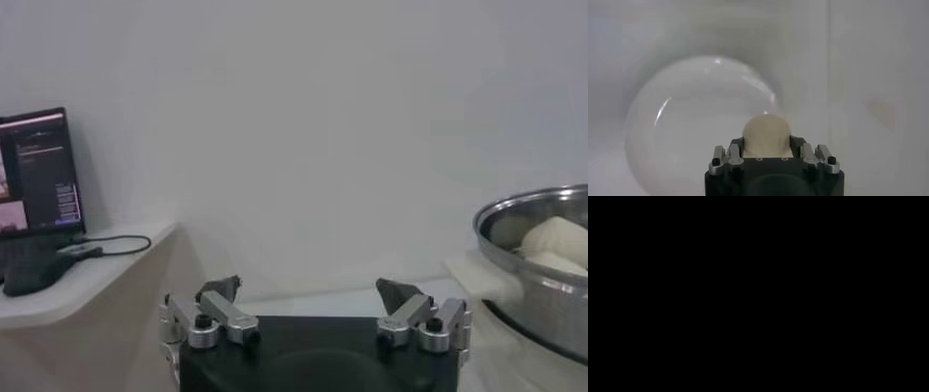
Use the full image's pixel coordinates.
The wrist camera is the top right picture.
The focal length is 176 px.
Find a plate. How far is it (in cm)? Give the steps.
Position in the image: (668, 133)
Edges: (636, 179), (744, 63)
Size in the image = sqrt((744 - 636)^2 + (179 - 63)^2) = 158 px
True size: about 30.2 cm
Depth = focal length * true size / size in the image = 176 * 30.2 / 158 = 33.6 cm
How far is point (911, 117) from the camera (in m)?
0.620
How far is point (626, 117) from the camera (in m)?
0.321
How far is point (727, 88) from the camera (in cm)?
38.0
